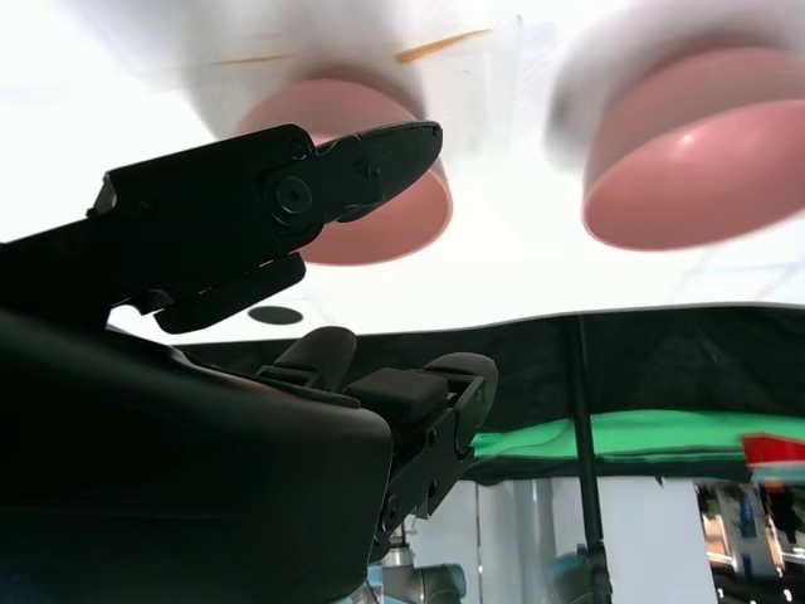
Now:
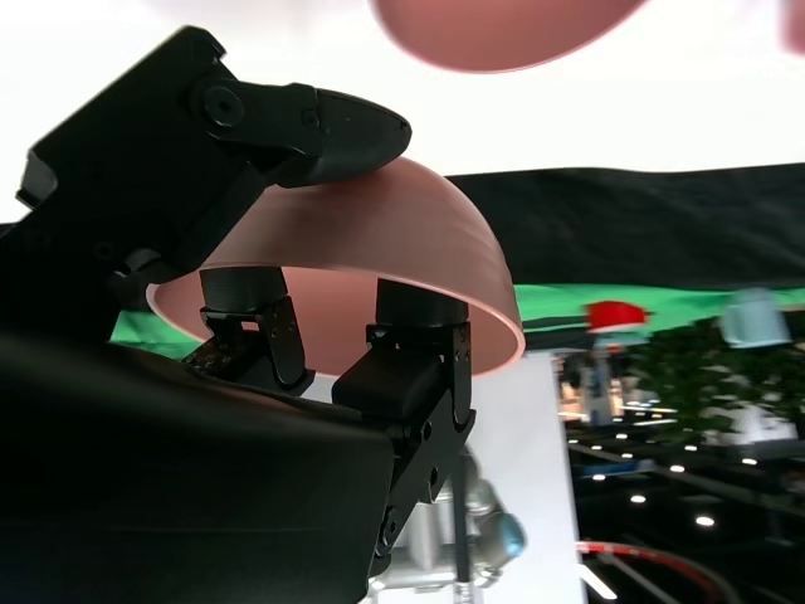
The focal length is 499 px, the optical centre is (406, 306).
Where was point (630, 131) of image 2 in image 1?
[794, 270]
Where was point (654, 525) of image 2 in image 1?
out of view
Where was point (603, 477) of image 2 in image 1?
out of view
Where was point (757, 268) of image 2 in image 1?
out of view
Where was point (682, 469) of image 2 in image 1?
out of view
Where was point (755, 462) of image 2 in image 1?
out of view
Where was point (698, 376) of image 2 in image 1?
out of view
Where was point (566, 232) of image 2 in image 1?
[716, 357]
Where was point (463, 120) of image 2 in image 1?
[622, 264]
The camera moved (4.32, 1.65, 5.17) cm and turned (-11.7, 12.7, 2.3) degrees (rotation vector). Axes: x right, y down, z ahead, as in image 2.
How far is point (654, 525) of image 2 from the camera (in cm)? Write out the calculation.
In image 1: out of view, so can't triangulate
Estimated depth ≈ 409.6 cm
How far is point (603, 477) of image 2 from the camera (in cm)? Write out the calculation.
In image 1: out of view, so can't triangulate
Estimated depth ≈ 435.6 cm
